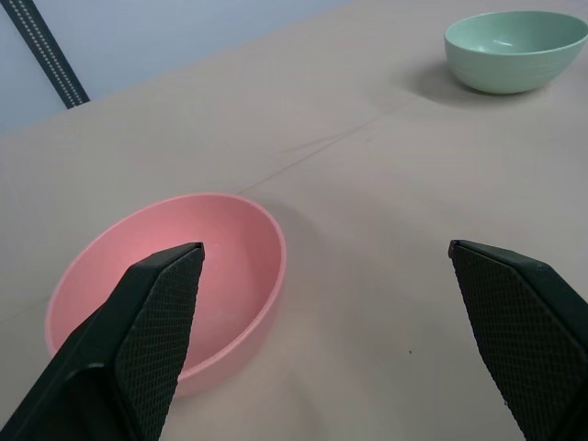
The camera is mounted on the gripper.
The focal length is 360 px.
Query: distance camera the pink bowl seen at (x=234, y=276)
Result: 0.244 m, roughly.
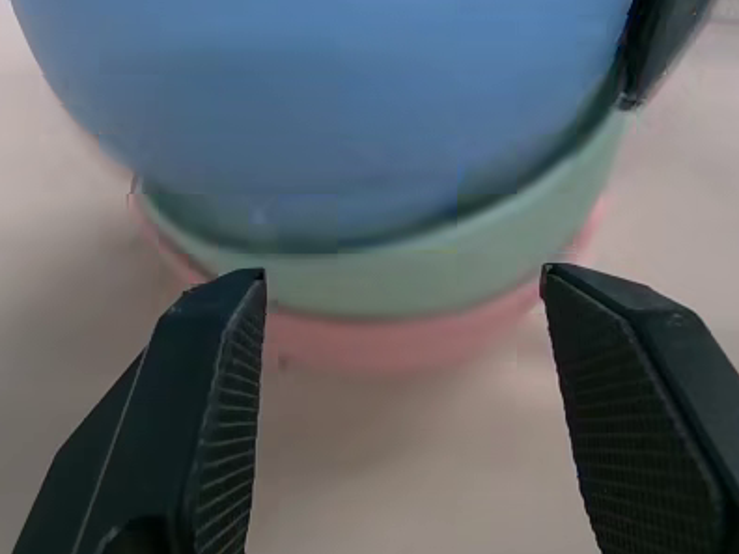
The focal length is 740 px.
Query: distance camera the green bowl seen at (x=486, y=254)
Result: 0.147 m, roughly.
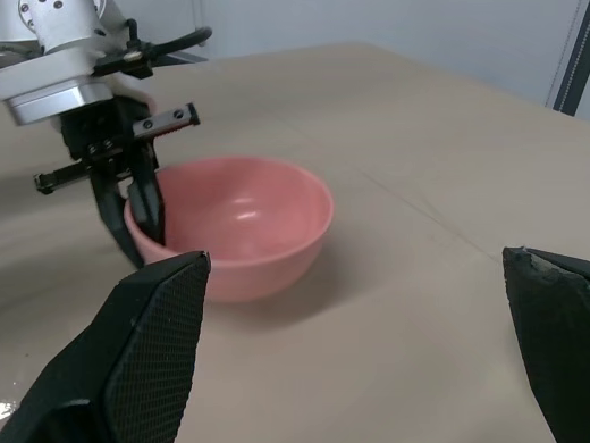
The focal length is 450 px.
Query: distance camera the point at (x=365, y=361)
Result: 0.278 m, roughly.
